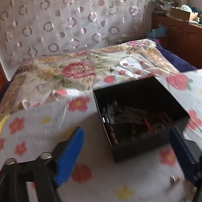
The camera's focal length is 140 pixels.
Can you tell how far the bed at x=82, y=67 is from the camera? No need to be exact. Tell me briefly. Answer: I'd say 104 cm.
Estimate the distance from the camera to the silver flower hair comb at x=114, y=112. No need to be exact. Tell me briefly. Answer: About 26 cm.
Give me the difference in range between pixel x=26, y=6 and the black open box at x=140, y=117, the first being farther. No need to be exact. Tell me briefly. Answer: Close to 108 cm.
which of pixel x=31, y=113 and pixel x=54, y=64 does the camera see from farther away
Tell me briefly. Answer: The farther one is pixel x=54, y=64.
